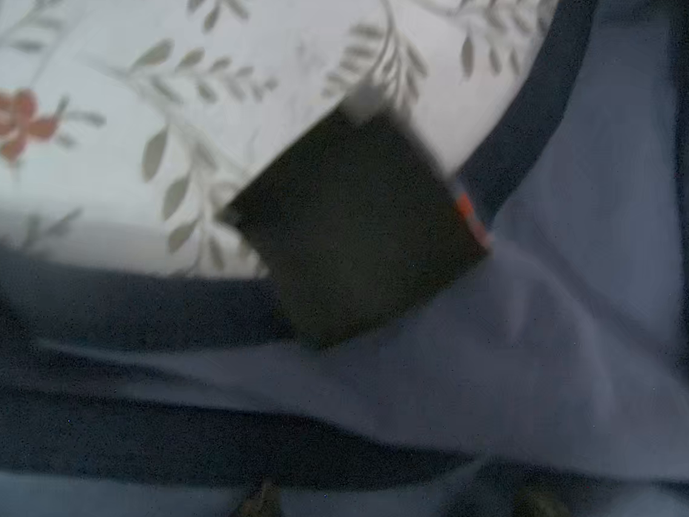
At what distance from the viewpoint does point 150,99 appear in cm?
9.7

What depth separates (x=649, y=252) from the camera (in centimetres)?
10.0

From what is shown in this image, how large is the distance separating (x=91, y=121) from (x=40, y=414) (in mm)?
57

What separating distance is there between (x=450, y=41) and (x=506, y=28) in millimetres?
17

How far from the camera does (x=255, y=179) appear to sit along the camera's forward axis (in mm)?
96

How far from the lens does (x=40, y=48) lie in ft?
0.313

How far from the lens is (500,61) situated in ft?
0.342

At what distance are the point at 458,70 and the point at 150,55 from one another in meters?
0.071

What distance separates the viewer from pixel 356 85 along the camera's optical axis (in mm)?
102

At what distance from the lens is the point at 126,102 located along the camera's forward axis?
97 millimetres

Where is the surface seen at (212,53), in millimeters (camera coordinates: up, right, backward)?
(43, -28, -99)

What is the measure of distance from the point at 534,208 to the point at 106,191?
0.328ft

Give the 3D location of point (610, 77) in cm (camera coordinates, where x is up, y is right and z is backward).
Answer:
(4.8, 7.5, -10.5)

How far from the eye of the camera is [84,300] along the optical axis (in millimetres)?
94

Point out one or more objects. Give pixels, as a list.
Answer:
- small black label (357, 226)
